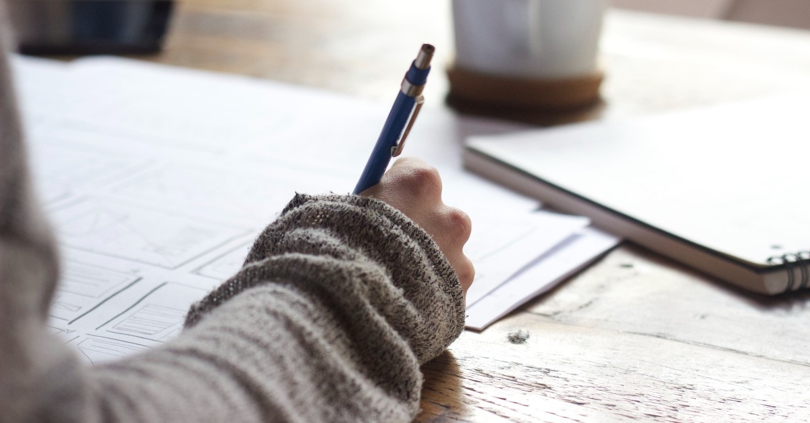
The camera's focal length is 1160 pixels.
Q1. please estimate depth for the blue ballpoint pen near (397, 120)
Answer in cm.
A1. 62.5 cm

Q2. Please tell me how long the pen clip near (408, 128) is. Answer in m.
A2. 0.036 m

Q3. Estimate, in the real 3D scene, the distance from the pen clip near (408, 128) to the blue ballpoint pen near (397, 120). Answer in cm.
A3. 1.0 cm

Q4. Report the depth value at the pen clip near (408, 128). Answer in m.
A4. 0.632 m

